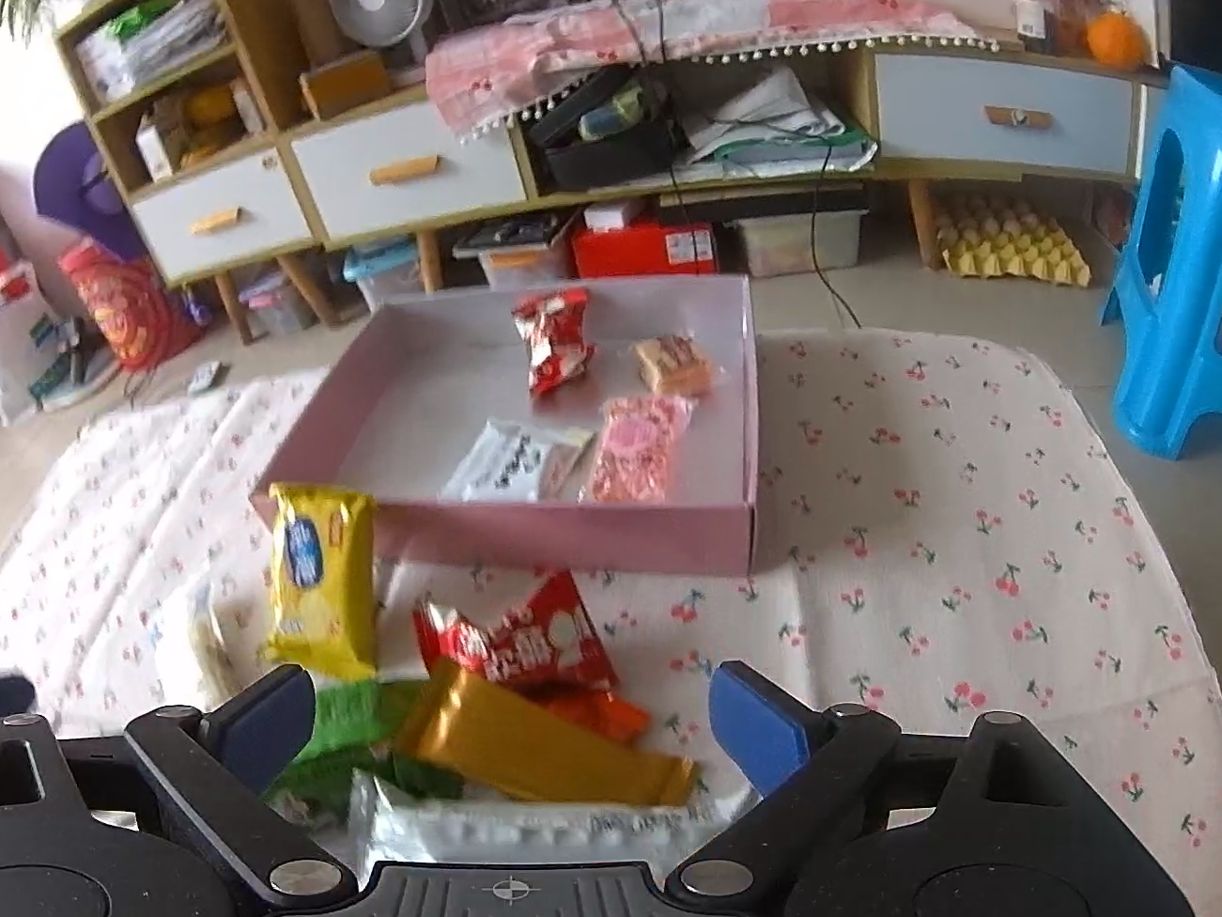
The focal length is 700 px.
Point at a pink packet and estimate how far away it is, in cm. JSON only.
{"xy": [640, 438], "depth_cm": 33.9}
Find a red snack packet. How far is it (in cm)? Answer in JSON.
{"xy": [550, 323], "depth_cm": 42.0}
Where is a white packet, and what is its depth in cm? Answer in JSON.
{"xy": [514, 463], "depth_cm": 36.2}
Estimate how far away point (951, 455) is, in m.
0.315
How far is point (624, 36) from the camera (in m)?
0.827
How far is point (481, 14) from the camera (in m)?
1.022
